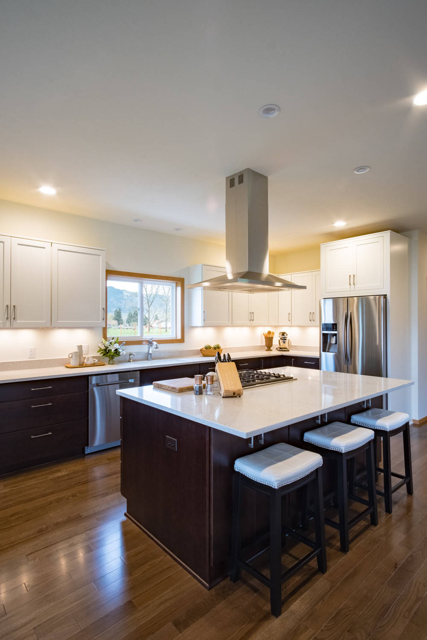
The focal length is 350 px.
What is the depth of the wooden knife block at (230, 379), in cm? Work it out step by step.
Opposite edges: (226, 362), (232, 397)
Real span ~ 24.4 cm
Span in pixels = sqrt((232 - 226)**2 + (397 - 362)**2) = 36 px
Distance from the camera = focal length * real span / span in pixels = 350 * 24.4 / 36 = 237.2 cm
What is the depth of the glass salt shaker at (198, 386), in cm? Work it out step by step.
Opposite edges: (198, 374), (198, 395)
Real span ~ 14.7 cm
Span in pixels = 395 - 374 = 21 px
Distance from the camera = focal length * real span / span in pixels = 350 * 14.7 / 21 = 245.0 cm
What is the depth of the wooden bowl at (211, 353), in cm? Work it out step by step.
Opposite edges: (200, 351), (221, 351)
Real span ~ 32.3 cm
Span in pixels = 221 - 200 = 21 px
Distance from the camera = focal length * real span / span in pixels = 350 * 32.3 / 21 = 538.3 cm
